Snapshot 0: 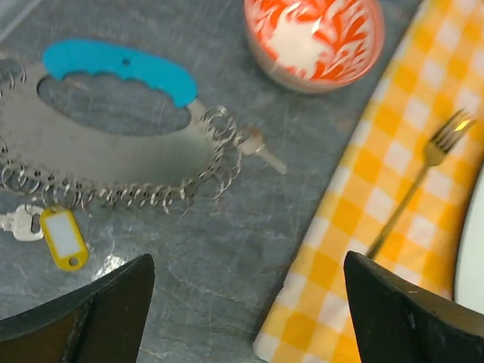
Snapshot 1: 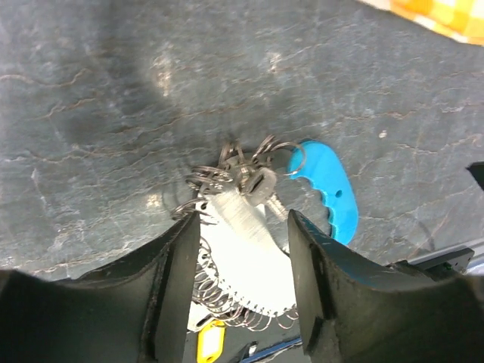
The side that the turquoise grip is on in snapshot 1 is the right.
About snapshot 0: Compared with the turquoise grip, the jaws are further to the right in the image.
